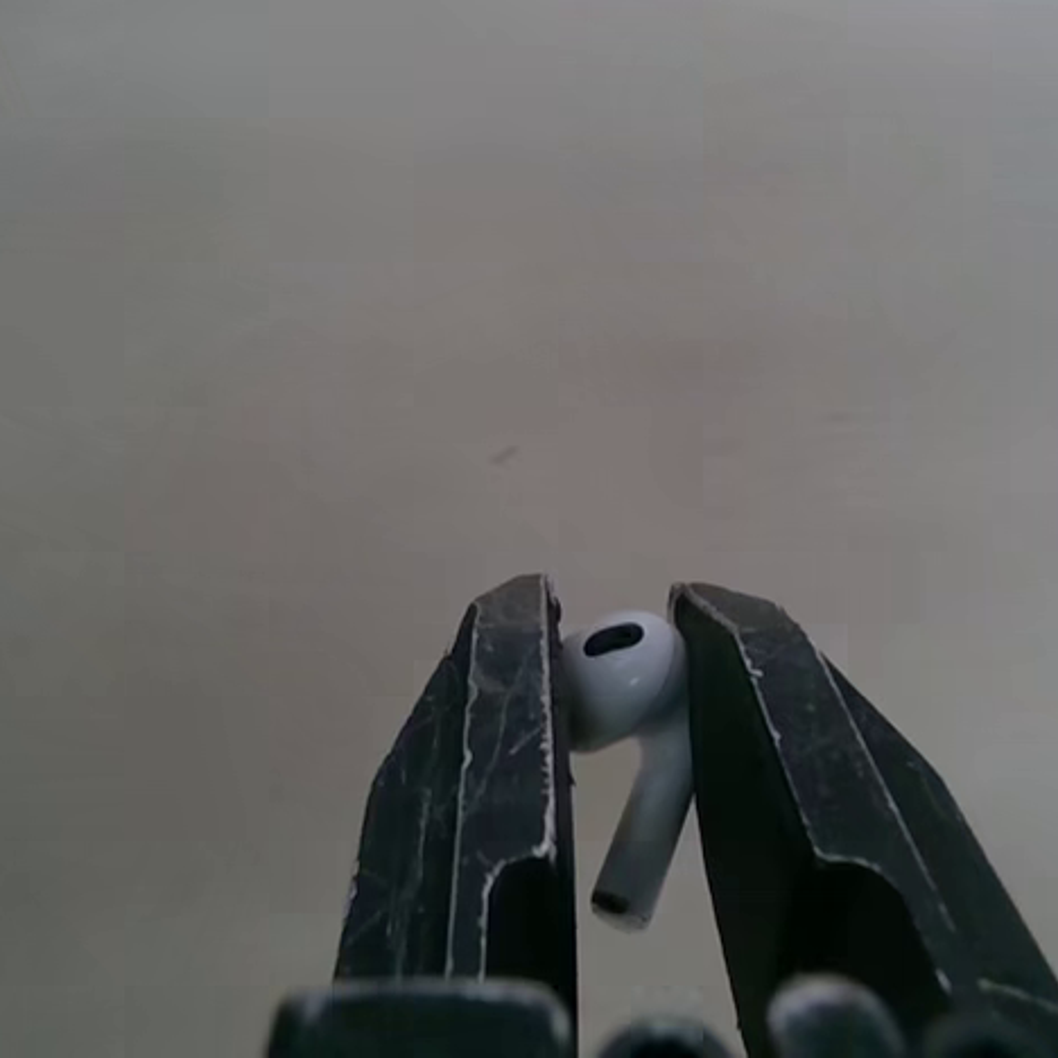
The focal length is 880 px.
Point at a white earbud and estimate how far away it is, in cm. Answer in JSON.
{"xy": [627, 668], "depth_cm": 8.7}
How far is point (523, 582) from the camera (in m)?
0.090
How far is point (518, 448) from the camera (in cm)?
13.9
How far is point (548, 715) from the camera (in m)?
0.069
